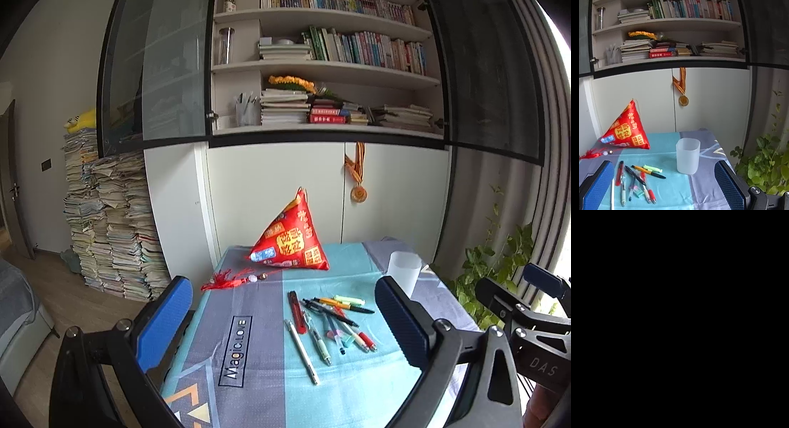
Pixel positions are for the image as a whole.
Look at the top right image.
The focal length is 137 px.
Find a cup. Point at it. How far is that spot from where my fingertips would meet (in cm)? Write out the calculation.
Where the fingertips would meet: at (665, 161), depth ≈ 12.9 cm
Cup: at (687, 156), depth ≈ 37.1 cm
Forward = object depth - fingertip depth = 37.1 - 12.9 = 24.2 cm
Right of the fingertips ≈ 6.3 cm
Down from the fingertips ≈ 5.5 cm
Straight-line distance = sqrt(forward^2 + right^2 + down^2) = sqrt(24.2^2 + 6.3^2 + 5.5^2) = 25.6 cm
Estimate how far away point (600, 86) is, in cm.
77.8
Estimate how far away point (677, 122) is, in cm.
86.8
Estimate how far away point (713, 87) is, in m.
0.776
